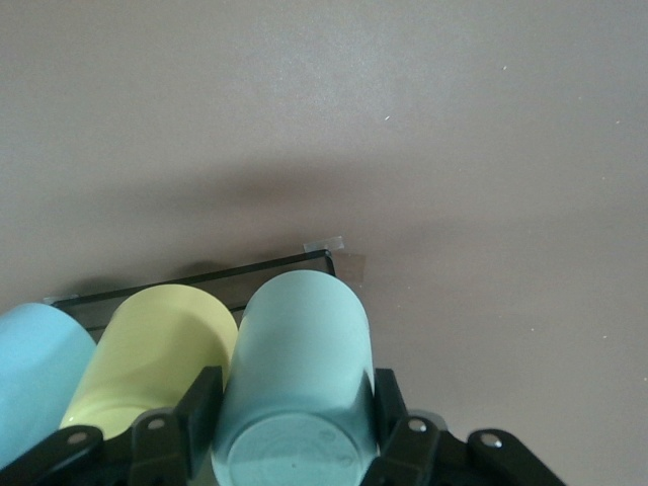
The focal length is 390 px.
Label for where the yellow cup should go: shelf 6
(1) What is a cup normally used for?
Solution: A cup is normally used for holding drinks.
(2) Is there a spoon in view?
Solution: No, there is no spoon in view.
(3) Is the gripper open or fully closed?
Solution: The gripper's black fingers are open, spread apart.
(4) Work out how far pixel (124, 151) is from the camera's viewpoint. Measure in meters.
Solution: 0.275 m
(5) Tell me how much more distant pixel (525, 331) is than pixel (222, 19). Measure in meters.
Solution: 0.081 m
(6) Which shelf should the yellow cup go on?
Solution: Shelf 6.
